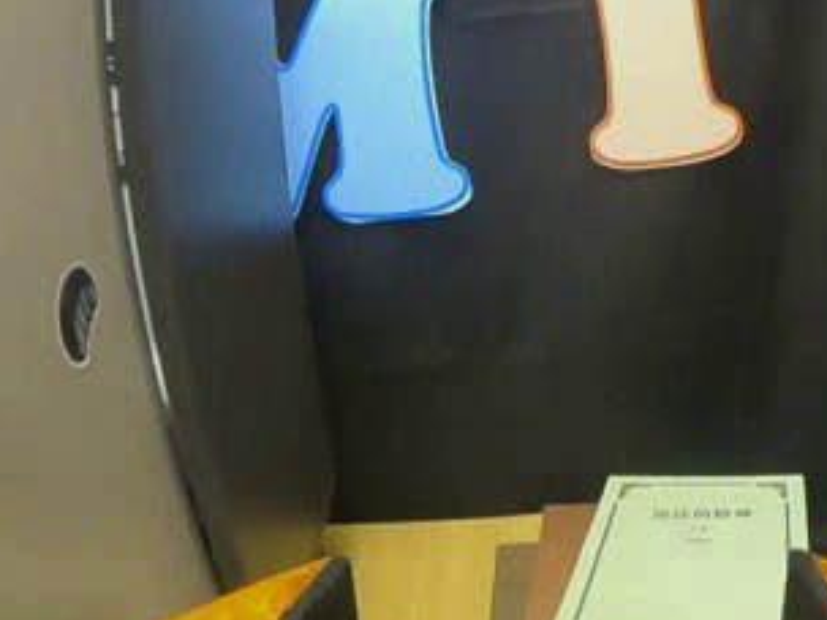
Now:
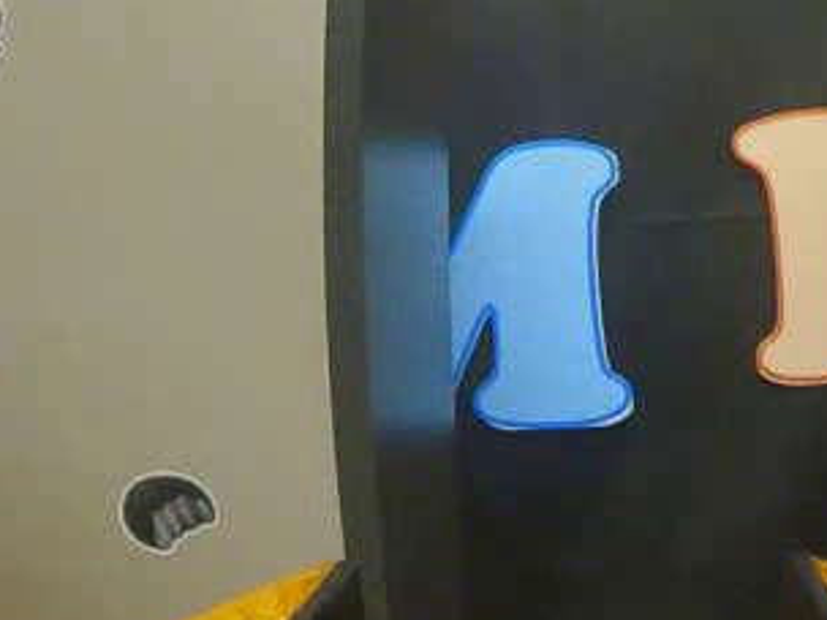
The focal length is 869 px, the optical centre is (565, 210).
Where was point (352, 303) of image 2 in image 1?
[139, 77]
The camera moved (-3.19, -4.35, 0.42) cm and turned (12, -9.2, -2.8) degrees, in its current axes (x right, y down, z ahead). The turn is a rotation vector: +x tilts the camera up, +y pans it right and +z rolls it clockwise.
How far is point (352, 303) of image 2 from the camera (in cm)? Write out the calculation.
Same point in image 1: (139, 77)
Lens distortion: too large to triangulate
Depth ≈ 36.9 cm
